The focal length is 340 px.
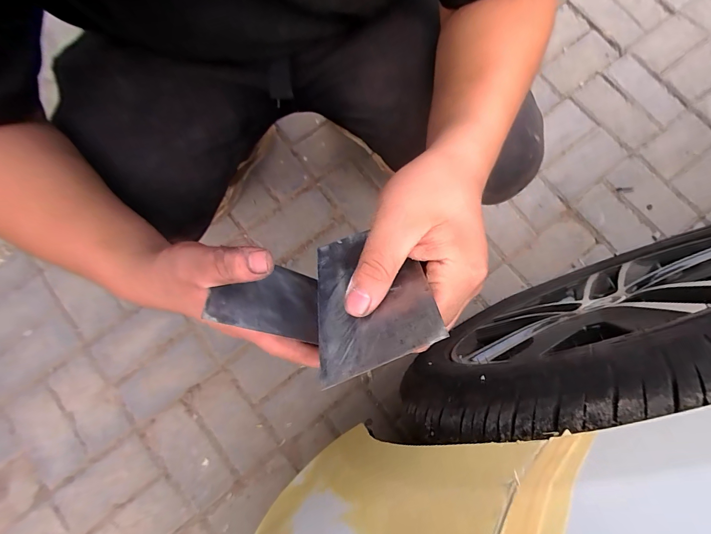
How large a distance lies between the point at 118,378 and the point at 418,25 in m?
0.816

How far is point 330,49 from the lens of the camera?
43.3cm

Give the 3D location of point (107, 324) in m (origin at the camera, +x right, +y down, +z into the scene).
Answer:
(-0.519, 0.120, 0.712)

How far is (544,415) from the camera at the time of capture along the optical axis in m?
0.236

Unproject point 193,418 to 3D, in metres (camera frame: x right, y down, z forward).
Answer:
(-0.331, 0.310, 0.696)

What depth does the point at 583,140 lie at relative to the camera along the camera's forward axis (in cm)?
80.9

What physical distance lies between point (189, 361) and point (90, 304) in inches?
9.80

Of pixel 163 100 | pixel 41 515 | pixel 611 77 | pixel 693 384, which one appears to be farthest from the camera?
pixel 611 77

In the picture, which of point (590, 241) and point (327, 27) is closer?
point (327, 27)

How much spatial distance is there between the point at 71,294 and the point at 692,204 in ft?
4.523

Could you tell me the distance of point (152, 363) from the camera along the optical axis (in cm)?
70.1

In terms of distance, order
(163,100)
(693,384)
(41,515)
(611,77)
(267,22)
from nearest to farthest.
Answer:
(693,384) → (267,22) → (163,100) → (41,515) → (611,77)

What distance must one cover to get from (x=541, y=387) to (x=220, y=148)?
1.405 ft

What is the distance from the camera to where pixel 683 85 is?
0.832m

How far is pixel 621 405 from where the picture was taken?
0.208m

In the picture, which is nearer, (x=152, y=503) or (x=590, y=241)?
(x=152, y=503)

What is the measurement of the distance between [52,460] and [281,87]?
0.848m

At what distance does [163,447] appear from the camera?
0.691m

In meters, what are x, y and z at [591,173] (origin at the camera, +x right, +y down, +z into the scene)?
(0.552, -0.219, 0.796)

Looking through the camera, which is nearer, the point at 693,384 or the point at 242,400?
the point at 693,384

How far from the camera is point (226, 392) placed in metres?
0.703

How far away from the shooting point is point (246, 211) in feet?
2.514

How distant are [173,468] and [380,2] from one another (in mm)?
846
